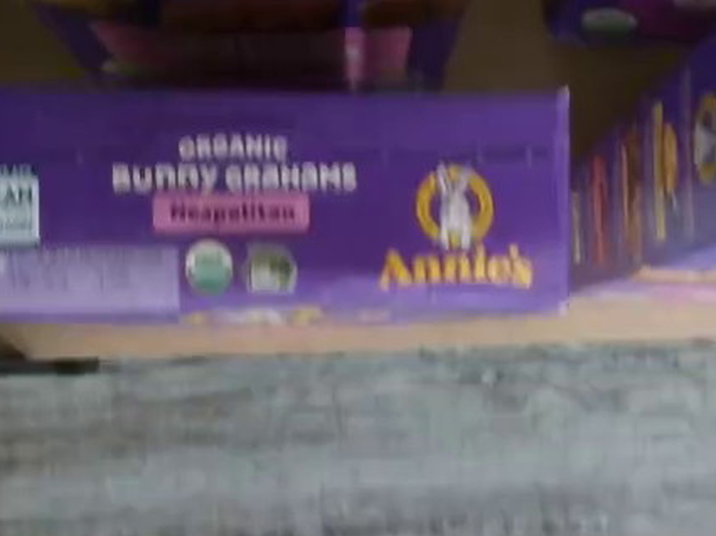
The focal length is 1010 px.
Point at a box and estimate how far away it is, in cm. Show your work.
Position in the image: (130, 206)
Edges: (232, 321), (235, 94)
Size in the image = √((235 − 232)² + (321 − 94)²) = 227 px
Actual size ≈ 4.7 cm
Depth = focal length × actual size / size in the image = 1010 × 4.7 / 227 = 20.9 cm
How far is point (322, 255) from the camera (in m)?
0.205
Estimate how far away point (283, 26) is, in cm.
32.2
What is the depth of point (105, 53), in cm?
35.3
